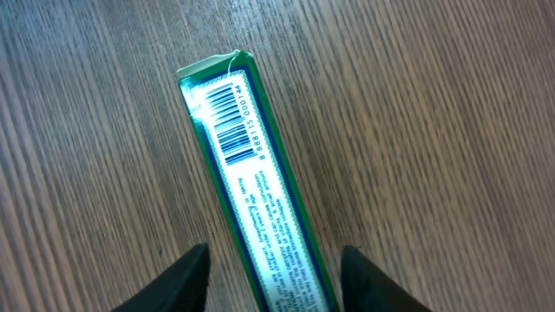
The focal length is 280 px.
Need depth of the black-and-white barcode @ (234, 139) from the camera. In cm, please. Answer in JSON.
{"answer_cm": 8.2}
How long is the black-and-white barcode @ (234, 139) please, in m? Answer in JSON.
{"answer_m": 0.022}
